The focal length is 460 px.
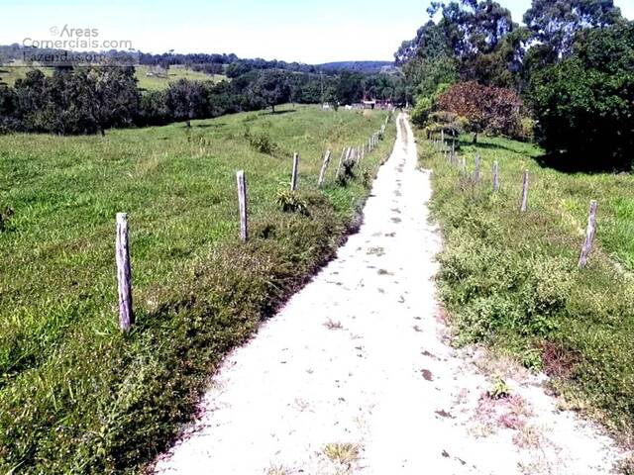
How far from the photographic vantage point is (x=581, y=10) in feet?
249

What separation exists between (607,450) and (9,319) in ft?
26.3

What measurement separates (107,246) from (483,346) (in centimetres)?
771

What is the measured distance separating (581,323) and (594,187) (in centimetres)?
1843

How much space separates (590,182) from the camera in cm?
2458

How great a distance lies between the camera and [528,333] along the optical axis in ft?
26.1

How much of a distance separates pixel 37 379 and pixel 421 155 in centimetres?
3295

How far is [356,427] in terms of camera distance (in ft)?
19.4

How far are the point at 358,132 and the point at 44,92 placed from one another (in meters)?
43.0

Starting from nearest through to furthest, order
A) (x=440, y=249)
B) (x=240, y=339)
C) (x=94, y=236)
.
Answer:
1. (x=240, y=339)
2. (x=94, y=236)
3. (x=440, y=249)

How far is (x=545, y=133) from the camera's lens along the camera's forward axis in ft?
118

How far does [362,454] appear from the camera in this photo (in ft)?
17.8

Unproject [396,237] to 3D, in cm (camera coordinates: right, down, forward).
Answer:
(252, -2, 1465)

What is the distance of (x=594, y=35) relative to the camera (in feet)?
117

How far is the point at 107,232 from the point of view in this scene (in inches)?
427

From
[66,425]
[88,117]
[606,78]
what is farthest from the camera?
[88,117]

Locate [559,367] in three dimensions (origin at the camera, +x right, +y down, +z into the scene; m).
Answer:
(3.66, 1.97, 6.98)

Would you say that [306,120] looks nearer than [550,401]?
No

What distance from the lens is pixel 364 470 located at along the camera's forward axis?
17.0ft

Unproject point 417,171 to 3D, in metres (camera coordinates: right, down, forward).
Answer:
(6.20, -4.06, 28.52)

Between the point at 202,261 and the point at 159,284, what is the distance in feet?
4.42

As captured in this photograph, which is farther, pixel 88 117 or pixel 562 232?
pixel 88 117

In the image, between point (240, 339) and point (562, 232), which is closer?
point (240, 339)
